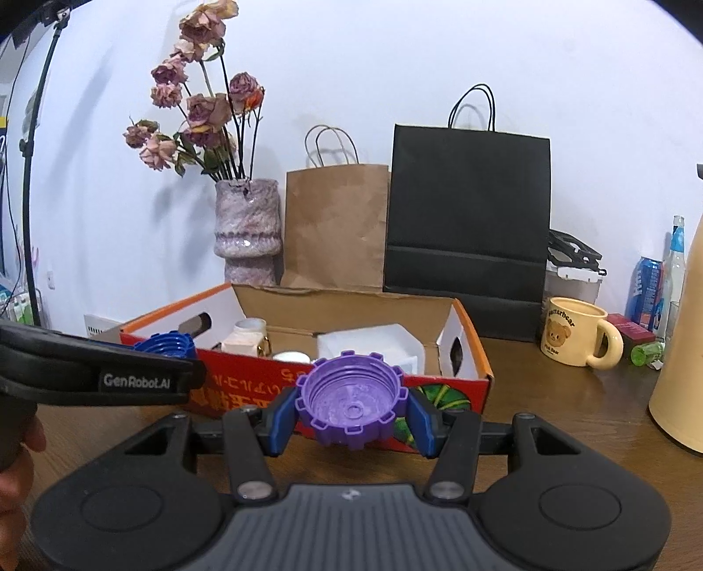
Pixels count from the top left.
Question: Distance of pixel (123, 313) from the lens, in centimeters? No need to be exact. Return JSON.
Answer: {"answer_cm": 91}

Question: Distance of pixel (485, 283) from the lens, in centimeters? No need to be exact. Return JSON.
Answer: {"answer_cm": 47}

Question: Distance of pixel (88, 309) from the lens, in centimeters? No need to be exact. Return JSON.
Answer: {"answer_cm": 98}

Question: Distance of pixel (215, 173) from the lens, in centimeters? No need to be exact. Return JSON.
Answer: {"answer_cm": 55}

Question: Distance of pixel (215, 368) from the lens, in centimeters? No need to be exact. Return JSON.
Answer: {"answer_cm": 24}

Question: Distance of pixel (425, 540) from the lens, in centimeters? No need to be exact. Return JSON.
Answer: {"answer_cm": 4}

